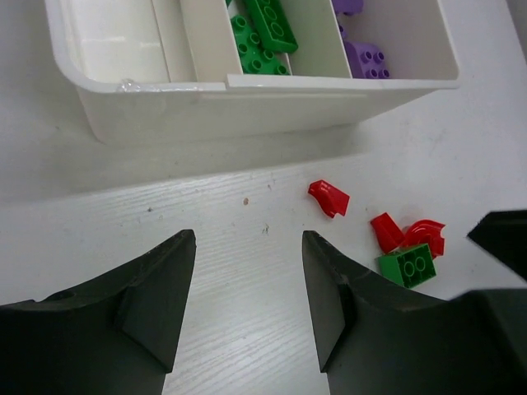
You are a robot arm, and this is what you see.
Is the closest approach of the TCP's axis to the red scrap at [332, 199] within 50 millimeters? Return a boolean.
false
For alignment with the green brick at [268, 14], what lateral step should the arm take?
right by 9 millimeters
Give the along-axis distance from the fingertip plane to the red scrap at [332, 199].
approx. 87 millimeters
